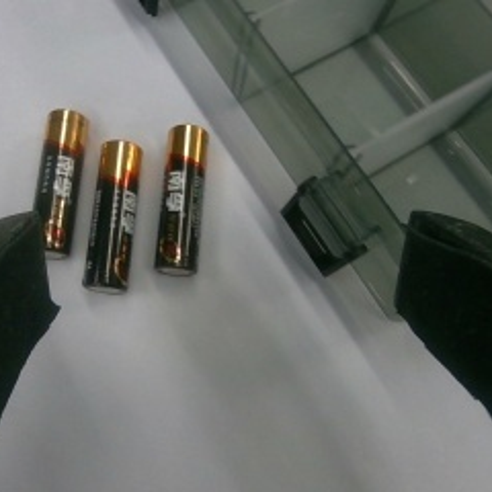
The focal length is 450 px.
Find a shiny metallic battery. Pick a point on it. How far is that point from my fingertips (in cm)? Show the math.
Where the fingertips would meet: at (225, 271), depth: about 11.2 cm
Shiny metallic battery: at (177, 253), depth: about 14.2 cm
Forward = object depth - fingertip depth = 14.2 - 11.2 = 3.0 cm
Right of the fingertips: about -1.3 cm
Down from the fingertips: about -0.4 cm
Straight-line distance = sqrt(forward^2 + right^2 + down^2) = sqrt(3.0^2 + (-1.3)^2 + (-0.4)^2) = 3.3 cm
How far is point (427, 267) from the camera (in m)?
0.088
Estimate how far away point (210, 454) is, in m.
0.135
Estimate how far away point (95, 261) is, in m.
0.139
